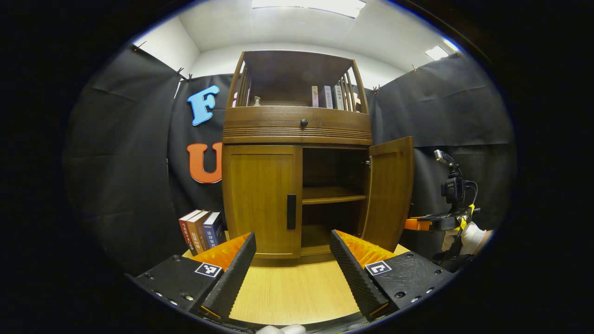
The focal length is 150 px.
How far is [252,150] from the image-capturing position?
44.9 cm

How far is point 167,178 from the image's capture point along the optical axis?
0.693 meters

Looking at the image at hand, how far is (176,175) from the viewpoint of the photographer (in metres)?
0.762

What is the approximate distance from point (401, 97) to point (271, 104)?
93.5 centimetres

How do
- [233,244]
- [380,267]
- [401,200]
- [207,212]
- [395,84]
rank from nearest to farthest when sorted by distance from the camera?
[380,267], [233,244], [401,200], [207,212], [395,84]

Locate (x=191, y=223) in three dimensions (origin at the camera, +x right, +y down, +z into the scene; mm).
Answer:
(-388, 229, 425)

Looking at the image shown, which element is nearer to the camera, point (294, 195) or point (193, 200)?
point (294, 195)

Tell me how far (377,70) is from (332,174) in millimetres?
1404

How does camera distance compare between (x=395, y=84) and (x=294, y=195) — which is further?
(x=395, y=84)

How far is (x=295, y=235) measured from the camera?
0.494m

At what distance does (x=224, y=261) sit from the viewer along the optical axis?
8.3 centimetres

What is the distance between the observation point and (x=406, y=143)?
31.9 centimetres

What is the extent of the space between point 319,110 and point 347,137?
14.3 centimetres

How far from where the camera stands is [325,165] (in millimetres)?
826

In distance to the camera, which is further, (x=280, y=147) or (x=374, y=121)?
(x=374, y=121)

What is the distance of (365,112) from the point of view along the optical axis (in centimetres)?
49.4

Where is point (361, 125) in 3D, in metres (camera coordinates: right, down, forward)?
(0.244, -0.182, 0.486)

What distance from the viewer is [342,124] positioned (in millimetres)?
477

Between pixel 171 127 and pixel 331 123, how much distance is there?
100.1 centimetres

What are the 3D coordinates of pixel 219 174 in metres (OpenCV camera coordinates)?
(-0.476, 0.036, 0.851)

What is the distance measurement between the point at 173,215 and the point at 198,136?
630 mm

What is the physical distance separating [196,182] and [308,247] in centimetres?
79.9

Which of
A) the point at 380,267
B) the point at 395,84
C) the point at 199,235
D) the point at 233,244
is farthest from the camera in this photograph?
the point at 395,84
